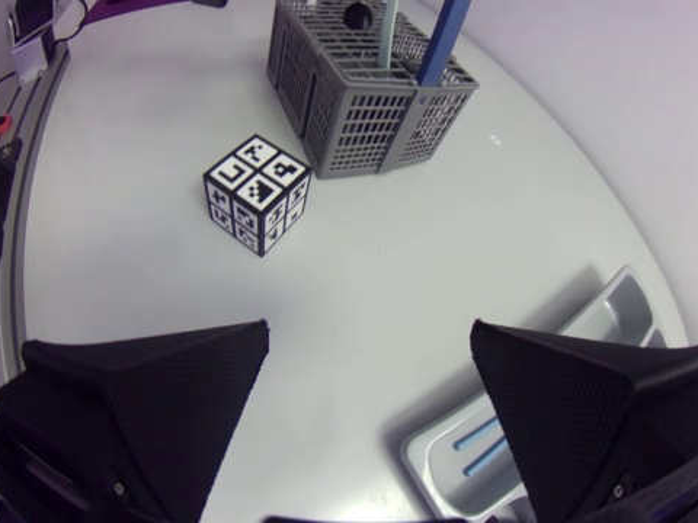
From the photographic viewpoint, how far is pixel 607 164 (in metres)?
0.494

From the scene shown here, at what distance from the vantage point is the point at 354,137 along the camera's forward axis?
0.276 m

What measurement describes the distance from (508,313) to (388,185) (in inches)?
7.09

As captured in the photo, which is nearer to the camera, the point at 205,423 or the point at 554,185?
the point at 205,423

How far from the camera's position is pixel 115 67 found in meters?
0.337

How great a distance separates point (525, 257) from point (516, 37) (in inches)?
22.53

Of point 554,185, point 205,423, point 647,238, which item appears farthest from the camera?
point 647,238

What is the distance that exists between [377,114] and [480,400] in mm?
240

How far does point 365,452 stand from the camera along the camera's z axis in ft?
0.704

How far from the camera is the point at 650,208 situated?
43.3 cm

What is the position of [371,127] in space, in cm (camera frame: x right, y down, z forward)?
(1.8, -11.7, 27.1)

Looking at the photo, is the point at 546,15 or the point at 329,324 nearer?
the point at 329,324

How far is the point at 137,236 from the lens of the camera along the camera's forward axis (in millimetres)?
247

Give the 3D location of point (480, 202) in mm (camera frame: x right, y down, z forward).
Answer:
(154, -68, 362)

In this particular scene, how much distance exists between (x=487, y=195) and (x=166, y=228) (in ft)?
1.152

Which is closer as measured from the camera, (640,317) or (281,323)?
(281,323)

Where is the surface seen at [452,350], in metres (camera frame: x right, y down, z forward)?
(0.088, 0.078, 0.268)

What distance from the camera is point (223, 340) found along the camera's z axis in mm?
75

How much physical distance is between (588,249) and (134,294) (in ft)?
1.759

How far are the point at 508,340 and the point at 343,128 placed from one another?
0.236 metres

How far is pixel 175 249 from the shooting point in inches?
9.91

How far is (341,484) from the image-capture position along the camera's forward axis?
0.654ft

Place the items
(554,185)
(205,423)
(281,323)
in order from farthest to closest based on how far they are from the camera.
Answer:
(554,185)
(281,323)
(205,423)
